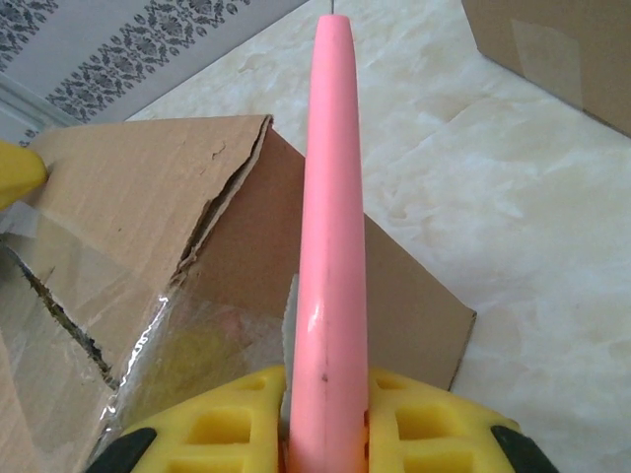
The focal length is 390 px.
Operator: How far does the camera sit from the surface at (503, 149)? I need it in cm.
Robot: approximately 23.4 centimeters
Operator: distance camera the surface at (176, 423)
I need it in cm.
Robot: approximately 6.6 centimeters
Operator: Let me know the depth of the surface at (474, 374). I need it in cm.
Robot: approximately 19.2 centimeters
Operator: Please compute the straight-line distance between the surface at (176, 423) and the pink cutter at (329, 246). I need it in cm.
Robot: approximately 4.0 centimeters
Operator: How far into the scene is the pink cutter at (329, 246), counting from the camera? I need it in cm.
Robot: approximately 7.1 centimeters
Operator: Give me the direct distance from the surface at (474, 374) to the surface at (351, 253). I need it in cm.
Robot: approximately 15.5 centimeters
